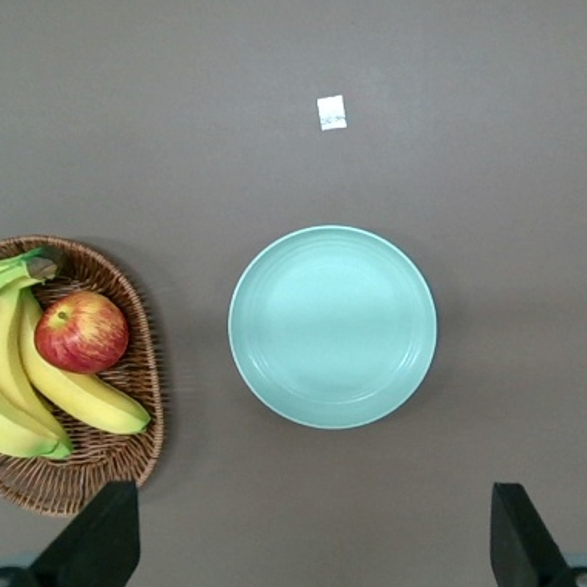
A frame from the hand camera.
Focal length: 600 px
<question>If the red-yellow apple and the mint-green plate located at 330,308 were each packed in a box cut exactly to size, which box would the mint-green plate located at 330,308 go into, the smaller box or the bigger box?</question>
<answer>The bigger box.</answer>
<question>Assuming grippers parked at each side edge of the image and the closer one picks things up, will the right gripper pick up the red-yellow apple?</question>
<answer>No.</answer>
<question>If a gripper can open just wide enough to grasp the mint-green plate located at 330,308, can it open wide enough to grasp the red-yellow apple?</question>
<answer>Yes.</answer>
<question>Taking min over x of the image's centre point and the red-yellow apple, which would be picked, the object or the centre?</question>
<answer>The object.</answer>
